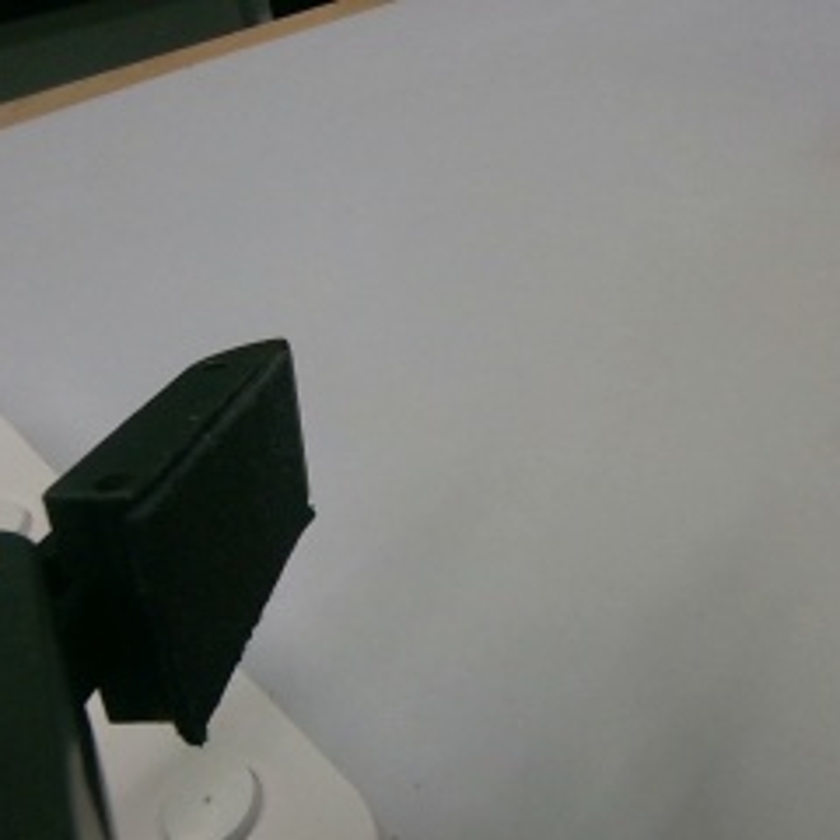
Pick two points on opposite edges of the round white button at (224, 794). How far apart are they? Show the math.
Real size ≈ 1.6 cm
Edges: (166, 794), (260, 794)
Size in the image = 260 − 166 = 94 px
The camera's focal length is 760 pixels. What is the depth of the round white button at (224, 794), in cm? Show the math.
Depth = focal length × real size ÷ size in the image = 760 × 1.6 ÷ 94 = 12.9 cm
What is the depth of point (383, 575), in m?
0.187
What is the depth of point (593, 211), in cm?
31.6
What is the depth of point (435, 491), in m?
0.206
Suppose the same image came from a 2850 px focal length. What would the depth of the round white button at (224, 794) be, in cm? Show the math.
Depth = focal length × real size ÷ size in the image = 2850 × 1.6 ÷ 94 = 48.5 cm
